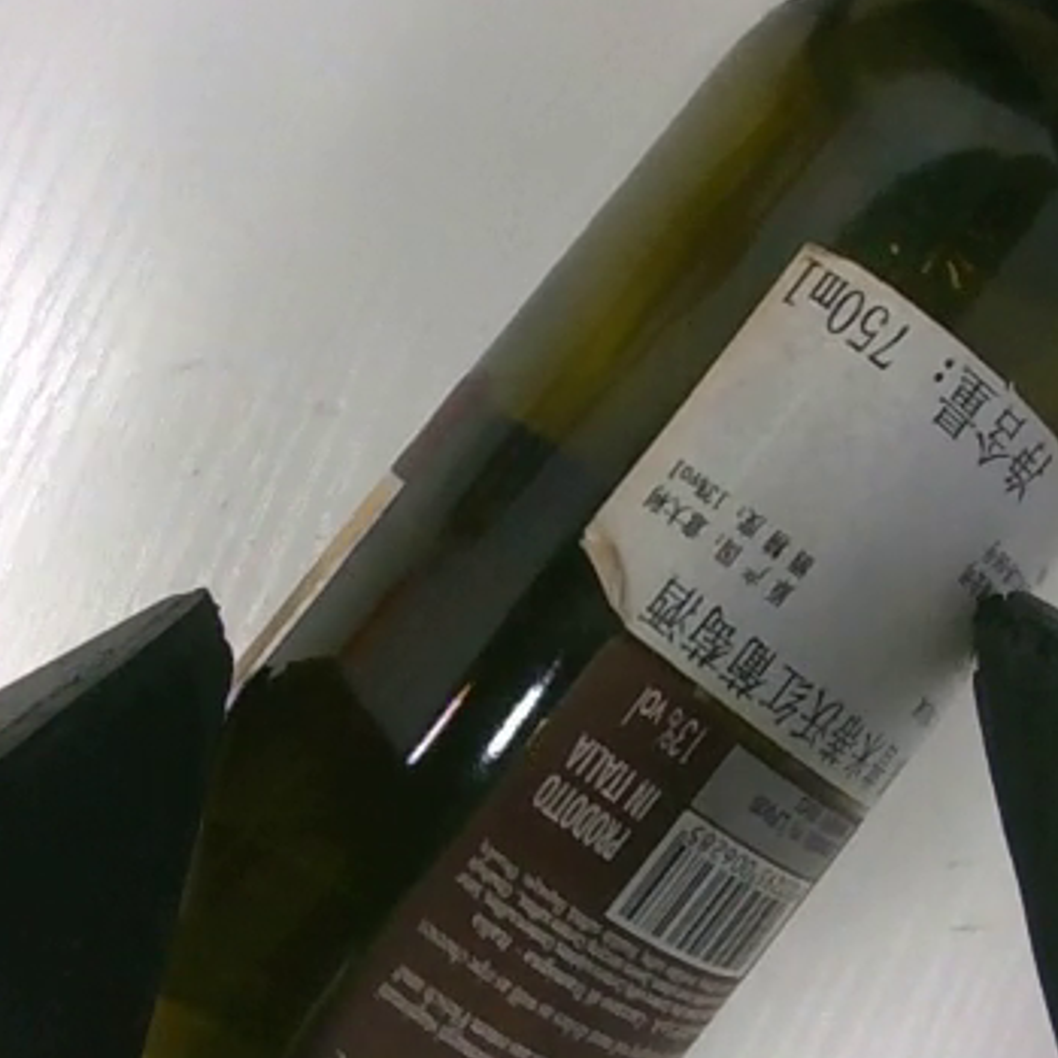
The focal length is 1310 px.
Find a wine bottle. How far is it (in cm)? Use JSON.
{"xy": [610, 662], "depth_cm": 13.6}
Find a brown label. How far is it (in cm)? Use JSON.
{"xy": [592, 914], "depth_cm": 13.9}
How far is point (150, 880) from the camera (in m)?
0.123
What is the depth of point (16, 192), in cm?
20.0
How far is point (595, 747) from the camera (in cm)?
13.7
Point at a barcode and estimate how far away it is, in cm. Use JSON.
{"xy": [707, 898], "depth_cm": 14.4}
